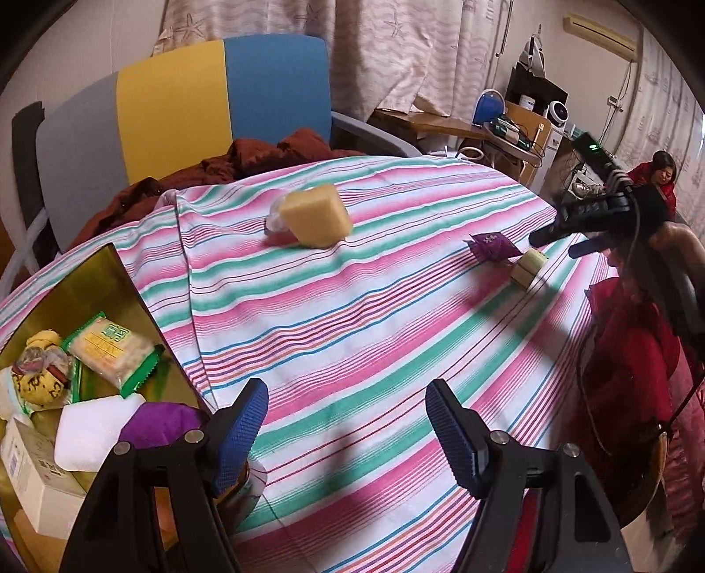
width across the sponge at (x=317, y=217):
2.4 inches
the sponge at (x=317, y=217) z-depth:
10.2 inches
